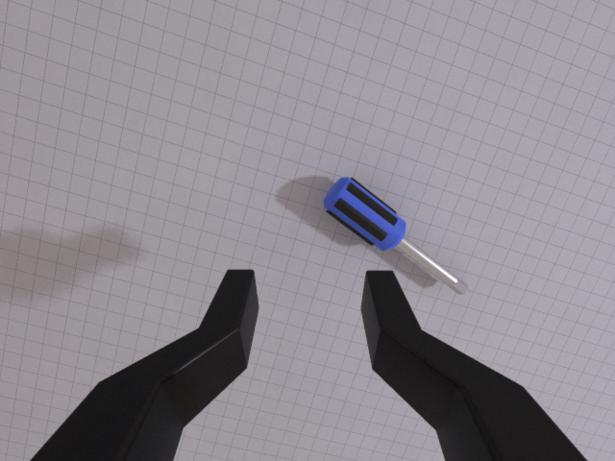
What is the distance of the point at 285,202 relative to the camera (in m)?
0.180

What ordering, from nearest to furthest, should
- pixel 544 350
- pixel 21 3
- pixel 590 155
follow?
1. pixel 21 3
2. pixel 590 155
3. pixel 544 350

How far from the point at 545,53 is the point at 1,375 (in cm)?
40.5

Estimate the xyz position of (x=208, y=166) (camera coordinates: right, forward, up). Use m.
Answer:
(-0.061, 0.174, 0.039)

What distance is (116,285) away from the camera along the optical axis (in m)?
0.185

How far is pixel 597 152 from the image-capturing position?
0.182 metres

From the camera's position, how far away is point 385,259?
0.189 metres

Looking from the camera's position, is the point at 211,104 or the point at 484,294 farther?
the point at 484,294

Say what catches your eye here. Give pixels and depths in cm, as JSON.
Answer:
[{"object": "screwdriver", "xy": [381, 227], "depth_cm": 16.1}]

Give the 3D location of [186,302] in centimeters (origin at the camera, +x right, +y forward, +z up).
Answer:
(-8.0, 18.9, -4.7)

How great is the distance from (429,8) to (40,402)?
35.7 centimetres

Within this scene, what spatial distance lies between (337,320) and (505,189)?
0.140 metres

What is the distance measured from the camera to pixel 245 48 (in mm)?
163

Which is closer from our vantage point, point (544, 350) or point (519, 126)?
point (519, 126)

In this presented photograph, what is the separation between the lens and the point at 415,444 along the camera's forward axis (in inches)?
8.53

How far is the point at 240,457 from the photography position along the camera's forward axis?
212mm

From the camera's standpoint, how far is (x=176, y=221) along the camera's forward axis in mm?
179
